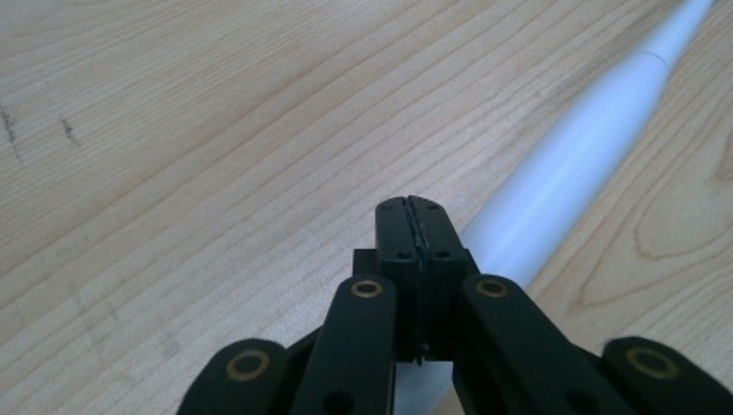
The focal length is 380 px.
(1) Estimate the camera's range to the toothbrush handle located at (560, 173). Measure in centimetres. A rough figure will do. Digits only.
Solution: 13
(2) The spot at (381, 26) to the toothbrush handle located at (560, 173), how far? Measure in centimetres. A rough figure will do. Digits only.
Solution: 10
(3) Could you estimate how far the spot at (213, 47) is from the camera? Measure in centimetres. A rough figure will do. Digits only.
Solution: 16
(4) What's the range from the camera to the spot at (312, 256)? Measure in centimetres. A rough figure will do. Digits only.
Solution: 13
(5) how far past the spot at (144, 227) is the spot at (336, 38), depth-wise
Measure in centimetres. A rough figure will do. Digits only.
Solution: 2
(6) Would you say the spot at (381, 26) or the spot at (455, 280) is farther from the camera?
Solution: spot at (381, 26)
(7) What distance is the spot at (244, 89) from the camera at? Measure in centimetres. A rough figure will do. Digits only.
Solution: 16
